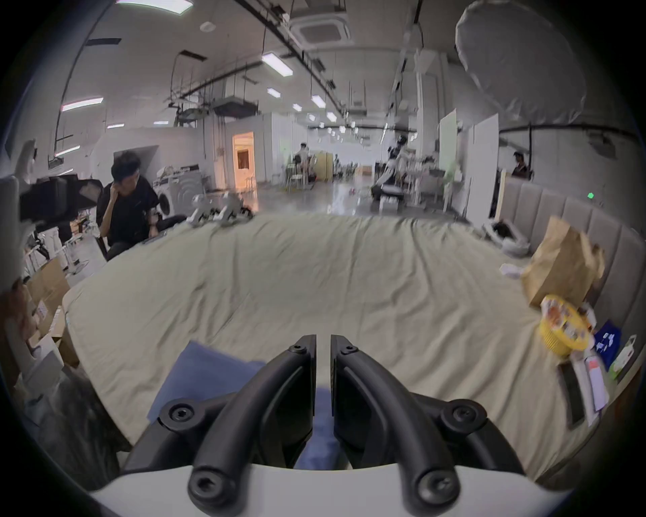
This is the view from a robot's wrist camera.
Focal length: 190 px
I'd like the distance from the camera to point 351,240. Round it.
2 ft
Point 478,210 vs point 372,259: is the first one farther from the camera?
yes
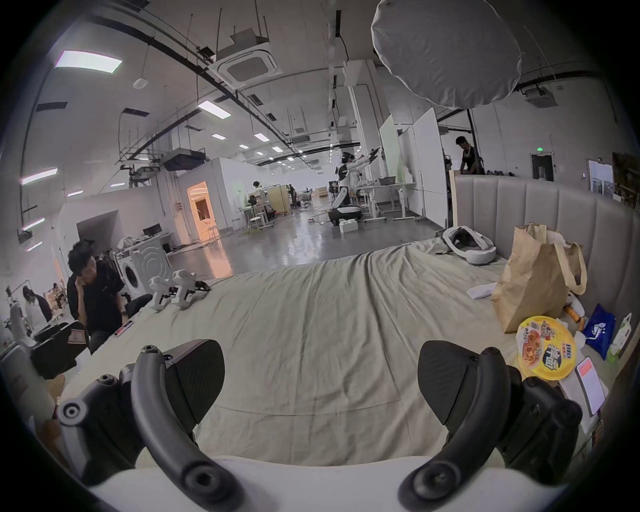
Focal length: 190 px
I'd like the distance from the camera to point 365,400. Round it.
1 ft
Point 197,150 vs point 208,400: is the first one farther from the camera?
yes
